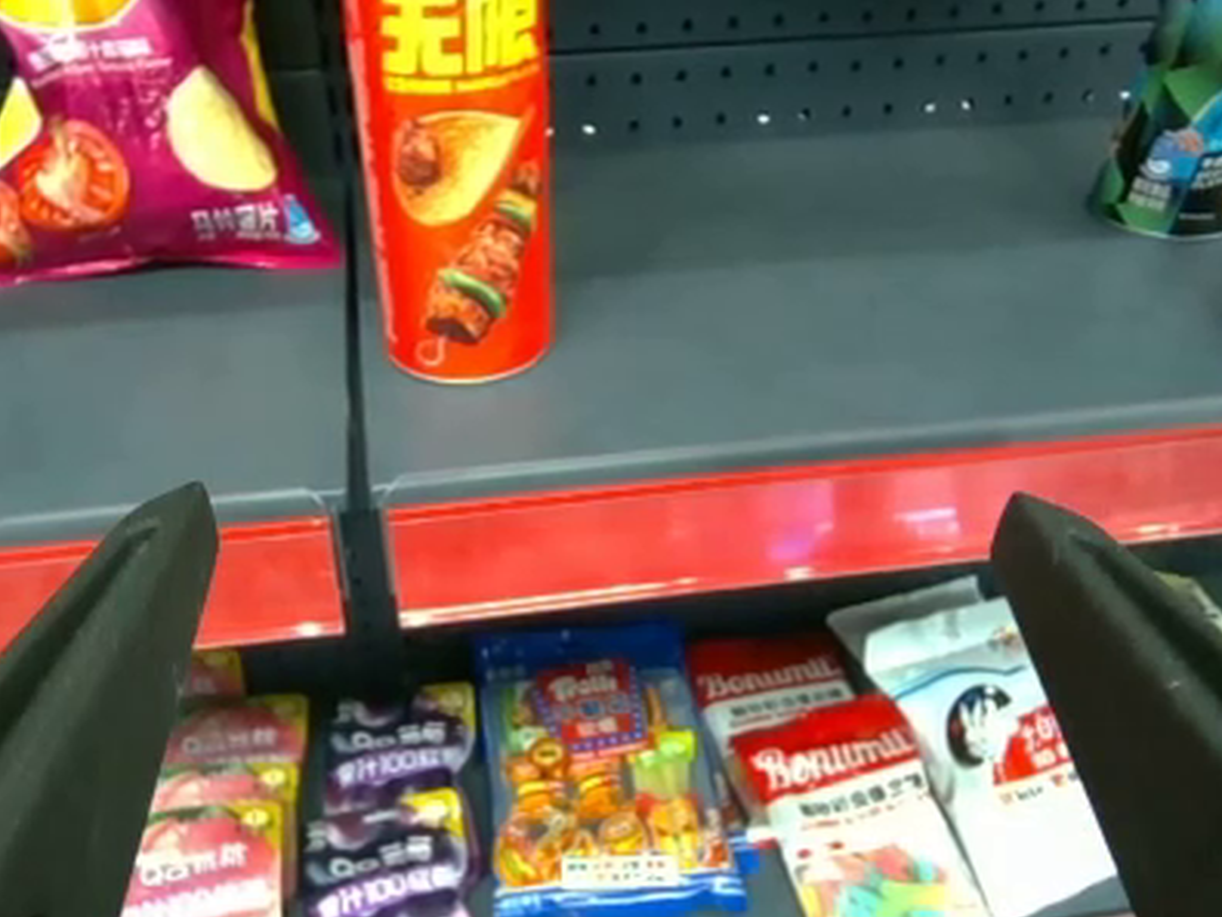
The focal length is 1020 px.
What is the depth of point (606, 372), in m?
0.387
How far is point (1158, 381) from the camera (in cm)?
37.5
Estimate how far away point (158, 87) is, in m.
0.410
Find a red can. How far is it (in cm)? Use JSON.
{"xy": [452, 84], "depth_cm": 31.5}
